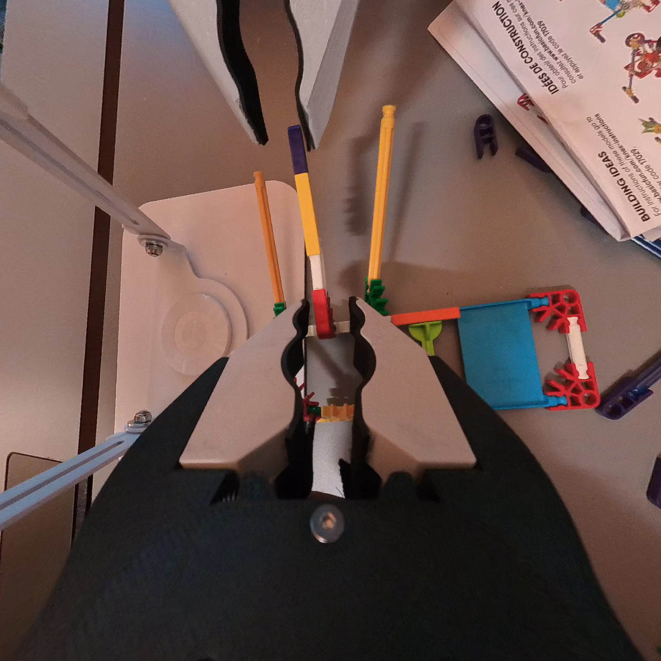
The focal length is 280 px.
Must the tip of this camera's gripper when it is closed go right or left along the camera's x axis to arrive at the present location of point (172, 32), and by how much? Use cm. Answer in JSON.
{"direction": "left", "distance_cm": 13.8}

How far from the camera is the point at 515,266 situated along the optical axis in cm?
16.2

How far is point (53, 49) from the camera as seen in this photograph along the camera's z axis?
0.28 metres

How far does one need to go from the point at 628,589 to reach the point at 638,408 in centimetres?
9.1

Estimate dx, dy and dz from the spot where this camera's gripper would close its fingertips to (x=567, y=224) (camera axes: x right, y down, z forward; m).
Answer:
(0.133, -0.044, 0.005)

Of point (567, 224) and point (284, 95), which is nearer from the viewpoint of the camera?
point (567, 224)

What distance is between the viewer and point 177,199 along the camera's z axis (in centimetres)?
22.8

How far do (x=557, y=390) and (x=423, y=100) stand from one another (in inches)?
7.72

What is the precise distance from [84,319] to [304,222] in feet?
0.82

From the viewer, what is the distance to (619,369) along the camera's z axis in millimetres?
146

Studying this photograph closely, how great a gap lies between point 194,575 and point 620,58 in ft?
0.84

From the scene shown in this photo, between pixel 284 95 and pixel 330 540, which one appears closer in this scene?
pixel 330 540

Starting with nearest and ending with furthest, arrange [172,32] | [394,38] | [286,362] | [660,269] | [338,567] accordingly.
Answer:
[338,567] → [286,362] → [660,269] → [394,38] → [172,32]

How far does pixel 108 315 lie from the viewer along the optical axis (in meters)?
0.25

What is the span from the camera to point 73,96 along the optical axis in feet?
0.90

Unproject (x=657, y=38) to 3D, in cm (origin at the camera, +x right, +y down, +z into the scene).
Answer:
(15.7, -14.0, 13.3)

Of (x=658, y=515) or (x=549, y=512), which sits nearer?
(x=549, y=512)

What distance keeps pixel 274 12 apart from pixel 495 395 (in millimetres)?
320

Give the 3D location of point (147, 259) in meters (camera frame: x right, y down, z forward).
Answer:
(-0.152, -0.059, 0.231)

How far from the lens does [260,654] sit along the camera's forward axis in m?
0.04

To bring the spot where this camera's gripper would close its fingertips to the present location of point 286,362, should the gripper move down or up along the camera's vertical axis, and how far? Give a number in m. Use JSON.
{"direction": "down", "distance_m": 0.026}

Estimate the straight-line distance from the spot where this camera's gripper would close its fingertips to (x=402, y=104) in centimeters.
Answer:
14.7

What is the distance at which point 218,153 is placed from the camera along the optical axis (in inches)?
8.78

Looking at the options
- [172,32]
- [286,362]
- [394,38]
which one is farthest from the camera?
[172,32]

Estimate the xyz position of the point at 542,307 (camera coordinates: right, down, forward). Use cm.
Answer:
(11.5, -1.3, 15.1)

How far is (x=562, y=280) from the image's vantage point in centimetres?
15.5

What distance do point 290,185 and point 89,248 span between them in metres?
0.20
